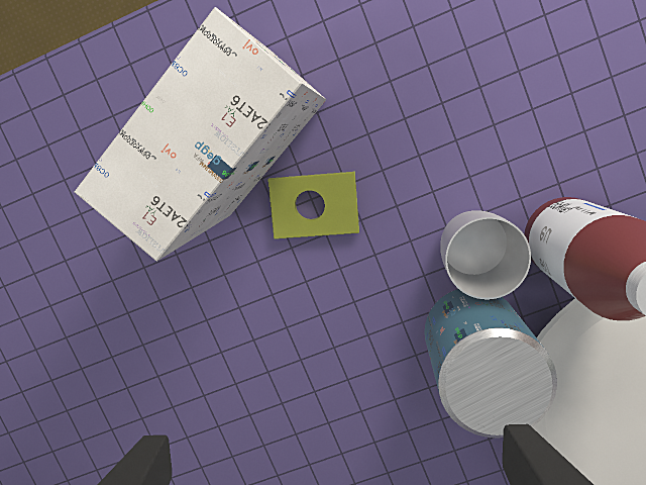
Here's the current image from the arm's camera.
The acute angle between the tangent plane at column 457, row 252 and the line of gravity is 90°.
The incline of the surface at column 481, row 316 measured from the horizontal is 90°.
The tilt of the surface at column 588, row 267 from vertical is 28°.
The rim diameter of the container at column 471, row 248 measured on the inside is 0.06m.
